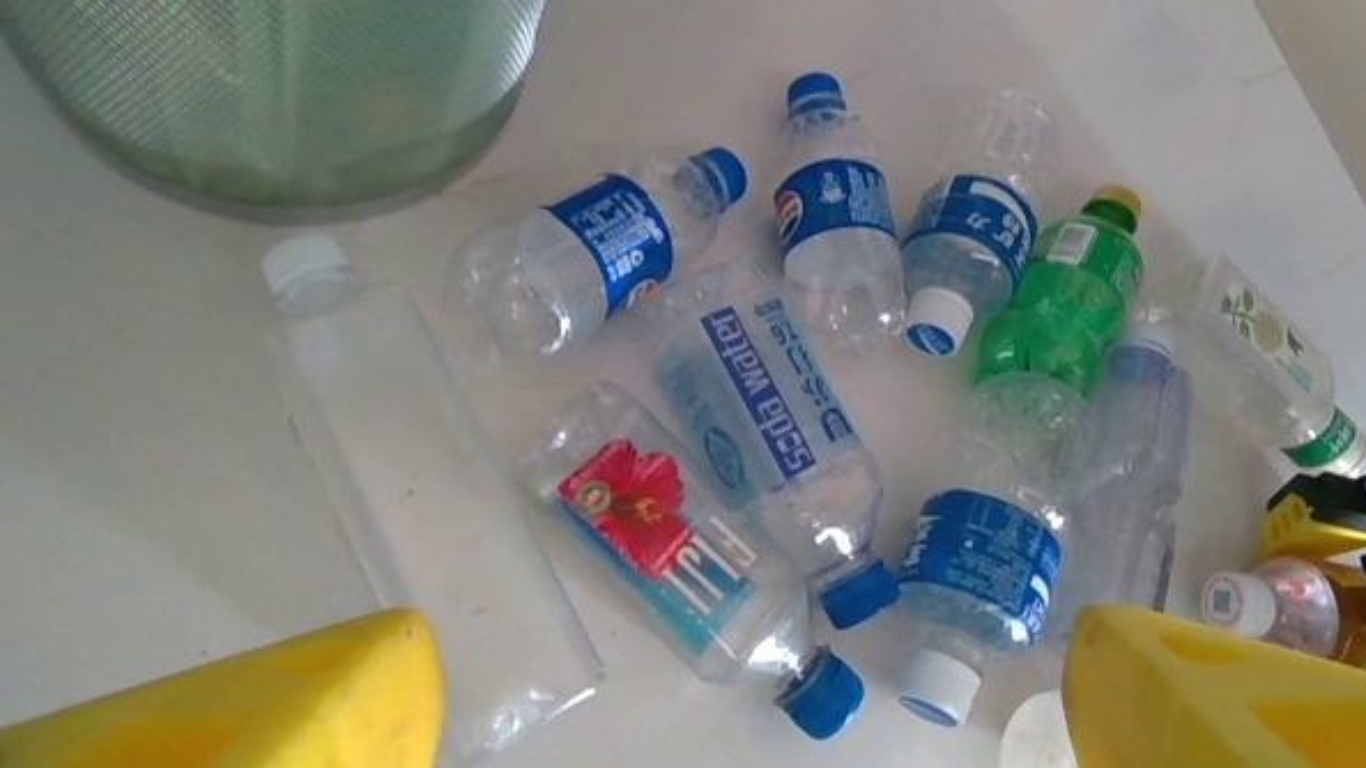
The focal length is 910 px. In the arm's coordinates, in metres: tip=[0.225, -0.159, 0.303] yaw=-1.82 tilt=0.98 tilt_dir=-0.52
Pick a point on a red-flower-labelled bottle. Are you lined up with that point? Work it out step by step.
Red-flower-labelled bottle: at (656, 516)
Going straight down, the gripper lands at: (475, 748)
Error right in the picture ≈ 0.054 m
Error up in the picture ≈ 0.080 m
Picture right, in the arm's axes = (cos(yaw), sin(yaw)) = (cos(-1.82), sin(-1.82)) = (-0.247, -0.969)
Picture up, in the arm's axes = (-sin(yaw), cos(yaw)) = (0.969, -0.247)
Move = error right × picture right + error up × picture up = 0.054 × (-0.247, -0.969) + 0.080 × (0.969, -0.247) = (0.064, -0.072) m
New position = tip + move = (0.225, -0.159) + (0.064, -0.072) = (0.289, -0.231) m
Distance to move = √(0.064² + (-0.072)²) = 0.096 m
Lined up (within 0.02 m)? 0.096 ≥ 0.02, so no
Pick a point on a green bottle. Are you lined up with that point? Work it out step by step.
Green bottle: at (1047, 309)
Going straight down, the gripper lands at: (475, 748)
Error right in the picture ≈ 0.253 m
Error up in the picture ≈ 0.202 m
Picture right, in the arm's axes = (cos(yaw), sin(yaw)) = (cos(-1.82), sin(-1.82)) = (-0.247, -0.969)
Picture up, in the arm's axes = (-sin(yaw), cos(yaw)) = (0.969, -0.247)
Move = error right × picture right + error up × picture up = 0.253 × (-0.247, -0.969) + 0.202 × (0.969, -0.247) = (0.133, -0.295) m
New position = tip + move = (0.225, -0.159) + (0.133, -0.295) = (0.358, -0.454) m
Distance to move = √(0.133² + (-0.295)²) = 0.324 m
Lined up (within 0.02 m)? 0.324 ≥ 0.02, so no
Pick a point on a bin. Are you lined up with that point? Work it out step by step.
Bin: at (277, 21)
Going straight down, the gripper lands at: (475, 748)
Error right in the picture ≈ -0.098 m
Error up in the picture ≈ 0.201 m
Picture right, in the arm's axes = (cos(yaw), sin(yaw)) = (cos(-1.82), sin(-1.82)) = (-0.247, -0.969)
Picture up, in the arm's axes = (-sin(yaw), cos(yaw)) = (0.969, -0.247)
Move = error right × picture right + error up × picture up = -0.098 × (-0.247, -0.969) + 0.201 × (0.969, -0.247) = (0.219, 0.045) m
New position = tip + move = (0.225, -0.159) + (0.219, 0.045) = (0.444, -0.114) m
Distance to move = √(0.219² + 0.045²) = 0.224 m
Lined up (within 0.02 m)? 0.224 ≥ 0.02, so no
